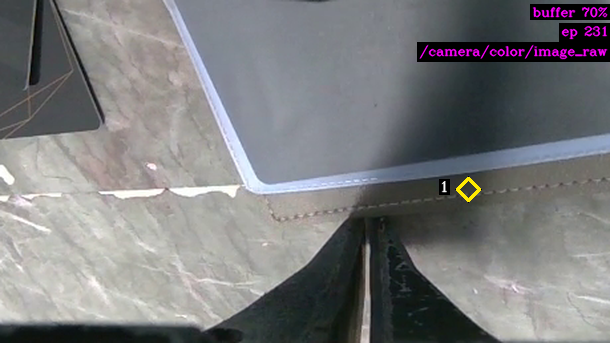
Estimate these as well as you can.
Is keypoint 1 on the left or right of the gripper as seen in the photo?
Right.

